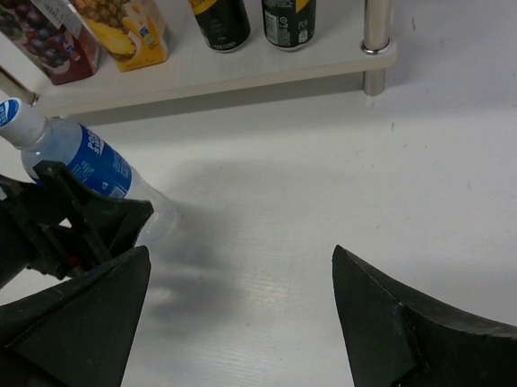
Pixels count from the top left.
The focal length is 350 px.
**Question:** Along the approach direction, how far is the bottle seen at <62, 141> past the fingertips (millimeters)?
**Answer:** 137 mm.

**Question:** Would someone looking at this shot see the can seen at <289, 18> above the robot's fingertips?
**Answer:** Yes.

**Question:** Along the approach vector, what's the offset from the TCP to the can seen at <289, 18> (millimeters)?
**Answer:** 292 mm.

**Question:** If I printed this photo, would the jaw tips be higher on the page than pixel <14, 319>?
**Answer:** Yes.

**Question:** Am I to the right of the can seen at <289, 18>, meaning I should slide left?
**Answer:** No.

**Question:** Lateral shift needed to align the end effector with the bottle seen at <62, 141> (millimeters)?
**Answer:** Left by 145 mm.

